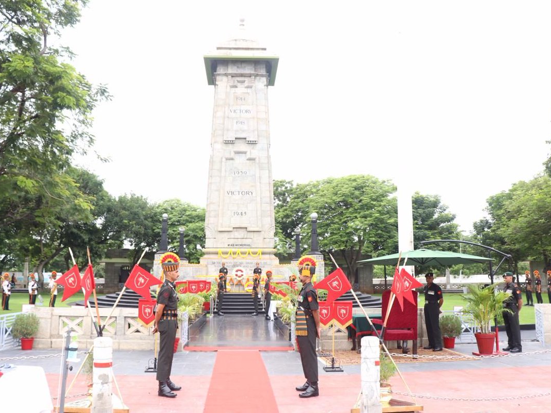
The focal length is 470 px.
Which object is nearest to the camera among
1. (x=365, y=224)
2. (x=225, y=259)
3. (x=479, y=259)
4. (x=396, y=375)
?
(x=396, y=375)

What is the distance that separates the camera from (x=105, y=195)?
4329 centimetres

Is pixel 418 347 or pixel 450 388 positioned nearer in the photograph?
pixel 450 388

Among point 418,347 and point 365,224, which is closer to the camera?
point 418,347

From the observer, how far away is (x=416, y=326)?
11.1 m

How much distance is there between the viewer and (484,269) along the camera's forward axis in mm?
64174

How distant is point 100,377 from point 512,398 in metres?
6.14

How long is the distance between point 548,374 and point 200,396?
6.78 m

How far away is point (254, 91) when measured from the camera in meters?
30.7

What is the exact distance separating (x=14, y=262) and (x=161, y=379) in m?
54.8

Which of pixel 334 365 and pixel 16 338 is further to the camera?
pixel 16 338

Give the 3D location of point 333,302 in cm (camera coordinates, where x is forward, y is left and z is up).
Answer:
(989, -121, -202)

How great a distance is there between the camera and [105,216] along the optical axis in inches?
1696

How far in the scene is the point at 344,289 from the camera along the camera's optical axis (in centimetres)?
917

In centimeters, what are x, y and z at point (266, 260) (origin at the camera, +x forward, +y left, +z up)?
(2814, 53, -322)

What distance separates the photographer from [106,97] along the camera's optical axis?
19124 mm

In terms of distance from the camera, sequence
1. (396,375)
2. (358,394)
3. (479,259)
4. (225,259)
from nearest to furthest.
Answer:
(358,394) < (396,375) < (479,259) < (225,259)

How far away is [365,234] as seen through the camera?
133 ft

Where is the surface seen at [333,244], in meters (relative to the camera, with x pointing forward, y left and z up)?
(40.99, -5.02, -3.30)

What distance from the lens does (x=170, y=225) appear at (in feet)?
153

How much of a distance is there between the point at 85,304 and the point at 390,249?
34.5 metres

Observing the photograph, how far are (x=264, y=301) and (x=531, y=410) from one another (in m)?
16.4

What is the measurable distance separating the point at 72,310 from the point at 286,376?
6.24 m
